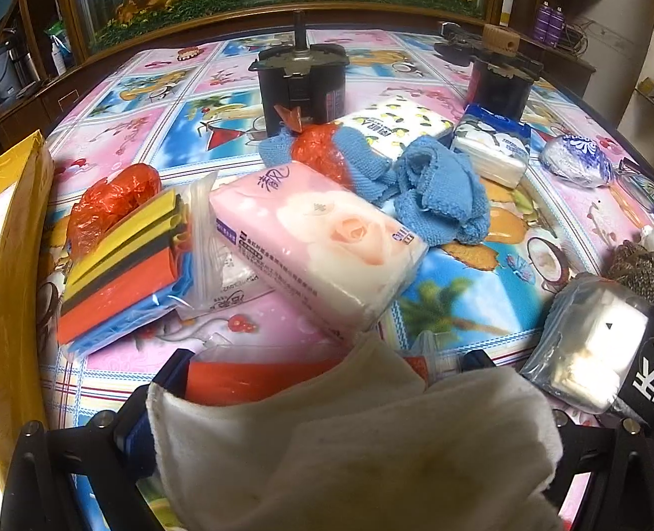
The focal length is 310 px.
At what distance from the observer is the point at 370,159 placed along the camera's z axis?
0.465ft

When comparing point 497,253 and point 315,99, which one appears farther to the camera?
point 315,99

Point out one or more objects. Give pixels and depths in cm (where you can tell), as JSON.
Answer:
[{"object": "crumpled blue knit cloth", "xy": [441, 194], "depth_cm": 11.7}, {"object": "yellow-edged box", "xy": [5, 275]}, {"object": "pink tissue pack", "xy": [321, 244], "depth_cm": 10.2}]

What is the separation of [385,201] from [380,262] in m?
0.063

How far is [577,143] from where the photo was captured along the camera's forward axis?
178 millimetres

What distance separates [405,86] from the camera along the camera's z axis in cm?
27.5

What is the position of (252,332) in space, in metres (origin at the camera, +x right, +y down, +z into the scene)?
(-0.031, 0.028, 0.124)

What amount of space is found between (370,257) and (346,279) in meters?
0.014

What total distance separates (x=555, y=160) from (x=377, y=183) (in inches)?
6.56

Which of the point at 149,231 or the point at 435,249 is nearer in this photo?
the point at 149,231

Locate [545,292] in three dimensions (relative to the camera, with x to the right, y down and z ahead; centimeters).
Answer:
(11.5, 1.5, 13.2)

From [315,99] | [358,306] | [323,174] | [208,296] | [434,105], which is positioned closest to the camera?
[358,306]

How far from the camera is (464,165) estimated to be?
0.124 meters

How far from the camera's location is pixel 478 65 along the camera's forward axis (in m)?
0.204

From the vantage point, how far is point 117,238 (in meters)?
0.115

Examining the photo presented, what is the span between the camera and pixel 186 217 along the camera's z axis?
0.381 ft

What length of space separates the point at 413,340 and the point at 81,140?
0.366m

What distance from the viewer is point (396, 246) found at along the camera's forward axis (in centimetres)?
11.3
